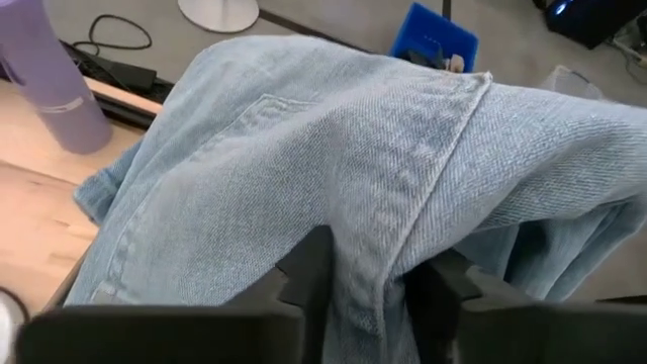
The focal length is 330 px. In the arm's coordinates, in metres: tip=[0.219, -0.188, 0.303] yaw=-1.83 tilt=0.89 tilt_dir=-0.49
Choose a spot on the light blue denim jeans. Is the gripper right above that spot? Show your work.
Light blue denim jeans: pixel (333, 152)
Spot straight below the gripper: (358, 238)
Error right in the image ~ -0.013 m
Error up in the image ~ 0.023 m
Image right, in the arm's axes = (cos(yaw), sin(yaw)) = (cos(-1.83), sin(-1.83)) = (-0.256, -0.967)
Image up, in the arm's axes = (-sin(yaw), cos(yaw)) = (0.967, -0.256)
Move = error right * image right + error up * image up = -0.013 * (-0.256, -0.967) + 0.023 * (0.967, -0.256) = (0.026, 0.007) m
New position = tip + move = (0.219, -0.188) + (0.026, 0.007) = (0.245, -0.181) m
Length of the move = sqrt(0.026**2 + 0.007**2) = 0.027 m
Lined up (within 0.02 m)? 0.027 >= 0.02, so no
